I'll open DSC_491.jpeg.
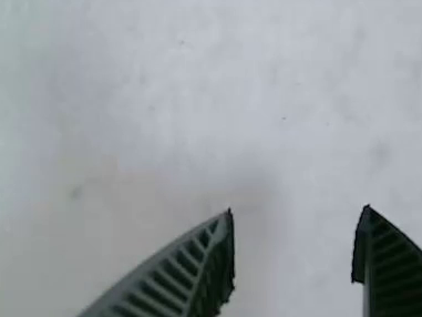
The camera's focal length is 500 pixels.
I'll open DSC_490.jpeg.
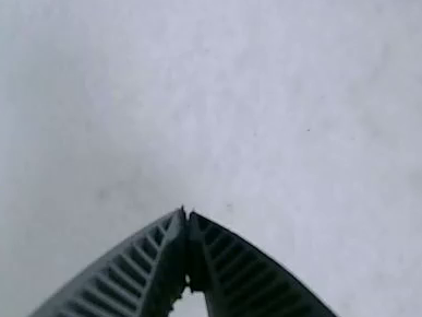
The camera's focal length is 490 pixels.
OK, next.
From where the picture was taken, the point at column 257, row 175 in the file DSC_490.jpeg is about 18cm away.
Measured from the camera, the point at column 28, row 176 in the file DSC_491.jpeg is 21cm away.
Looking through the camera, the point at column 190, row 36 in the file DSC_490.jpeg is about 20cm away.
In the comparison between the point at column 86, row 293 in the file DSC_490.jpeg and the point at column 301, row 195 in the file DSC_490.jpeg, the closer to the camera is the point at column 86, row 293 in the file DSC_490.jpeg.
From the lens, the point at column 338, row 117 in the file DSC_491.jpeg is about 18cm away.
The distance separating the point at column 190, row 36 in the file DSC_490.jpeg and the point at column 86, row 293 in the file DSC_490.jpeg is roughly 13cm.
